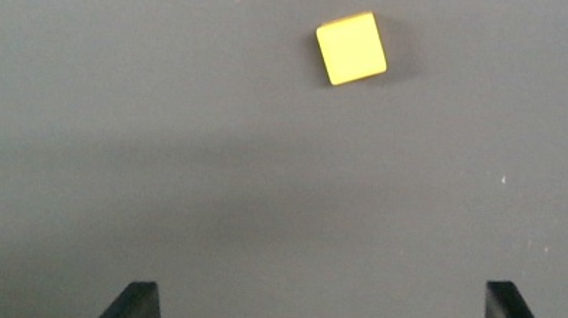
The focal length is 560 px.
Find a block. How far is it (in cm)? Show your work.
Position in the image: (349, 39)
Opposite edges: (343, 19), (359, 77)
Size in the image = √((359 − 343)² + (77 − 19)²) = 60 px
Real size ≈ 5.2 cm
Depth = focal length × real size ÷ size in the image = 560 × 5.2 ÷ 60 = 48.5 cm
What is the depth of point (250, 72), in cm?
53.4
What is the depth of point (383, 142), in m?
0.543
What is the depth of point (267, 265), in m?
0.575
